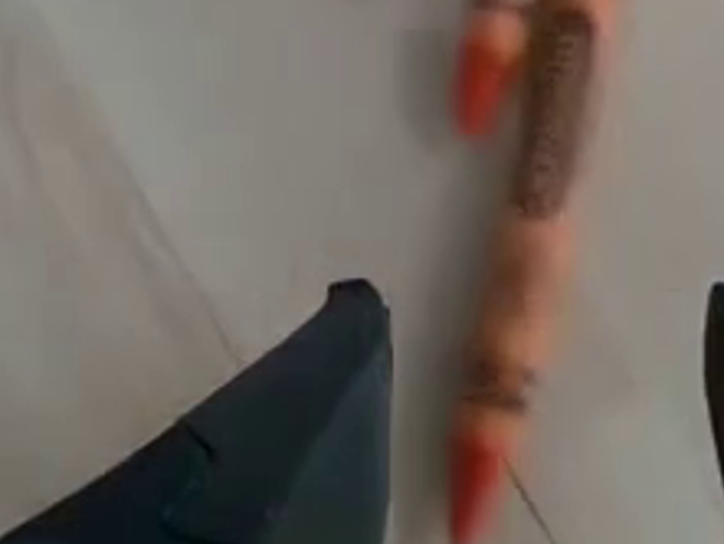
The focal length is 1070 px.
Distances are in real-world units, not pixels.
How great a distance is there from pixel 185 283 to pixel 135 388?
0.049 feet

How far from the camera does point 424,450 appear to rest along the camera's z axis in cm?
14.8

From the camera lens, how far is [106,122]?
0.145 meters

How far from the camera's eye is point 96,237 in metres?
0.146

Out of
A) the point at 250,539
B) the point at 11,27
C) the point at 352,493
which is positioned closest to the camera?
the point at 250,539

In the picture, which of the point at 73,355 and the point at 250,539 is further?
the point at 73,355

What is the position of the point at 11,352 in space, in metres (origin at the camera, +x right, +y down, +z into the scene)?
(-0.045, 0.010, 0.146)

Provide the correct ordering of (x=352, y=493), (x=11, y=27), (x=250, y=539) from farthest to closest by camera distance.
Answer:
(x=11, y=27), (x=352, y=493), (x=250, y=539)

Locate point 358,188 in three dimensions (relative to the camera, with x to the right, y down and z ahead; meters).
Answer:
(0.000, -0.012, 0.146)

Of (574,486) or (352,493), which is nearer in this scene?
(352,493)

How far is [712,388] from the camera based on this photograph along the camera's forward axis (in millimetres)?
102

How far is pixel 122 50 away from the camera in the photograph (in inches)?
5.69

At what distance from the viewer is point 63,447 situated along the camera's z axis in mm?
146

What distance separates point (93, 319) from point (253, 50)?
4.2cm

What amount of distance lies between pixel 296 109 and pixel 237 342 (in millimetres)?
32

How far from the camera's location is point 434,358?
5.80 inches

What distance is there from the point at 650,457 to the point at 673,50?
0.057 m

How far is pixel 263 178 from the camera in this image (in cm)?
14.6

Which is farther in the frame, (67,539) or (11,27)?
(11,27)

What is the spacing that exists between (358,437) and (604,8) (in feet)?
0.269

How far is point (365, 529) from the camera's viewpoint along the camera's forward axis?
9.1cm

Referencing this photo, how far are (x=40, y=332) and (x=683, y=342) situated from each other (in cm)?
8.7

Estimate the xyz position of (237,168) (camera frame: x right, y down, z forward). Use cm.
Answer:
(-1.6, -1.4, 14.6)
